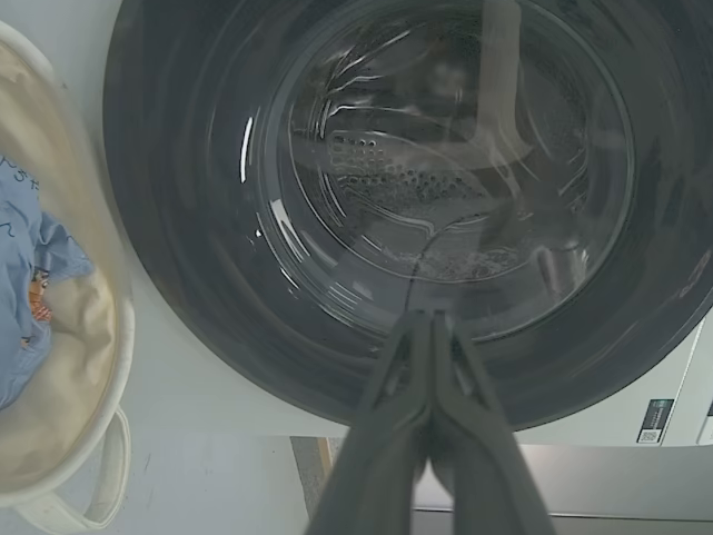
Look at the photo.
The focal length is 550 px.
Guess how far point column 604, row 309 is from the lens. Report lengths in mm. 458 mm
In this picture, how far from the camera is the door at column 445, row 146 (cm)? 45.8 cm
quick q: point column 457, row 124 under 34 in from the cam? yes
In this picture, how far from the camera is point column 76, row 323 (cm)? 50.8 cm
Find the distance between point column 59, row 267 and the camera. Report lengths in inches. 19.0 in
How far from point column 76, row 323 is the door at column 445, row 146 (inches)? 13.7 in
